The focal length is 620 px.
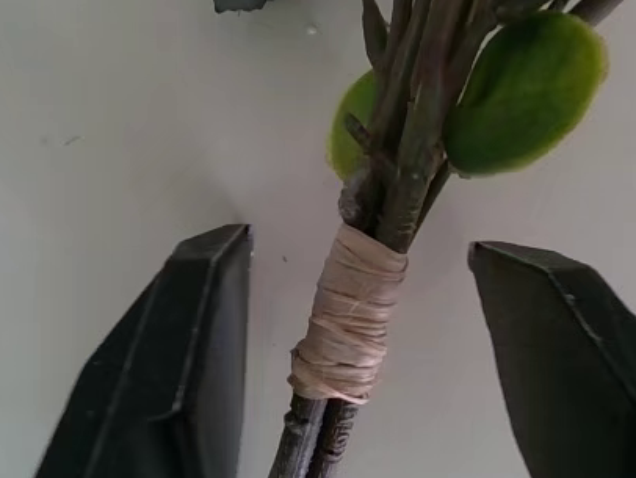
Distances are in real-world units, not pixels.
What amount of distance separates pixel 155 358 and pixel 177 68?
0.209ft

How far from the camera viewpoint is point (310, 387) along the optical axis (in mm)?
101

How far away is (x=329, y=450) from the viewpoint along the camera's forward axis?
4.21 inches

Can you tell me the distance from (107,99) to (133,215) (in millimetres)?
22

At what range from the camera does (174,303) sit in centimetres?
7.5

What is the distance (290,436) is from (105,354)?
47 millimetres

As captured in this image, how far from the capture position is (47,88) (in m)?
0.11

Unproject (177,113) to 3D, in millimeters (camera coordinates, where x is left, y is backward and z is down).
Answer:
(26, -112, -23)

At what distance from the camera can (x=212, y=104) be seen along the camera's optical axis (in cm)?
11.3

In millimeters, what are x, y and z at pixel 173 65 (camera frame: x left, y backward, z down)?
(27, -112, -32)

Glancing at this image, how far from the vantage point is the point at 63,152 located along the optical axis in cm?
11.2

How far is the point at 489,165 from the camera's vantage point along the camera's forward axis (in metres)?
0.09

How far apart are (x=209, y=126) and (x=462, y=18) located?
0.162 ft

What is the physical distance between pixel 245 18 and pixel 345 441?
3.10 inches

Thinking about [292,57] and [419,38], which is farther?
[292,57]

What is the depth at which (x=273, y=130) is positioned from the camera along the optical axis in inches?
4.61

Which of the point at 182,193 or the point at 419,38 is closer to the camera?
the point at 419,38

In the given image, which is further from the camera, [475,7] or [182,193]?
[182,193]

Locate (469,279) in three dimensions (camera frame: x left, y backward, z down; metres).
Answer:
(-0.027, -0.109, 0.007)

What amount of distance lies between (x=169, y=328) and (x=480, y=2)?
6.4cm

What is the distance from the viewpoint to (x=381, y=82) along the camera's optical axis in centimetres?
9.8
